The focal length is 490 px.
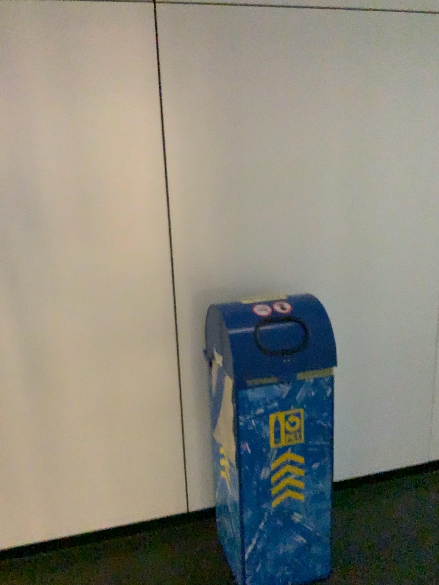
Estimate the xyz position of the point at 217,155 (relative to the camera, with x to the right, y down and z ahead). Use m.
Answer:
(-0.01, -0.51, 1.90)

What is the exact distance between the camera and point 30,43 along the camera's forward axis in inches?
65.5

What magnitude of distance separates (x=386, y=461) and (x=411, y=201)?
4.20 ft

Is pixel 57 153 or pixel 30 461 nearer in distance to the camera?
pixel 57 153

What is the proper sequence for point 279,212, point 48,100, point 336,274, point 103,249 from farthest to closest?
1. point 336,274
2. point 279,212
3. point 103,249
4. point 48,100

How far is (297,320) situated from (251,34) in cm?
108

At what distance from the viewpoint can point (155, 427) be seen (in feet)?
6.86

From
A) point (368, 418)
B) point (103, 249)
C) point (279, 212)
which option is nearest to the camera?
point (103, 249)

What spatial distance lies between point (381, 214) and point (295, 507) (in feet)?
4.09

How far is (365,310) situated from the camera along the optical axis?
2.22 meters

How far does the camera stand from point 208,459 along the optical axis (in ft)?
7.18

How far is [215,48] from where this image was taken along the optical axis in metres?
1.81

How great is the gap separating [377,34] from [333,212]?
72 cm

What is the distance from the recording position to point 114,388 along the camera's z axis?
200 centimetres

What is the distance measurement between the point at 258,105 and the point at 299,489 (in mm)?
1447

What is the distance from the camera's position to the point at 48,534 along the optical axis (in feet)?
6.81

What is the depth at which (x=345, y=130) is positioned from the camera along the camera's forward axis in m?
2.01

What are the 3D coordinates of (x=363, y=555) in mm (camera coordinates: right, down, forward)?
(594, 1104, 2012)

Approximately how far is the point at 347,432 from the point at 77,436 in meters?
1.24

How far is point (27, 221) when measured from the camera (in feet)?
5.86

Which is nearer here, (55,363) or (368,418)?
(55,363)

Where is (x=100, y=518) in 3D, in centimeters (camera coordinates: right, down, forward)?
(-51, 101, 212)

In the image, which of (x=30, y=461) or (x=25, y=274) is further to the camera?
(x=30, y=461)
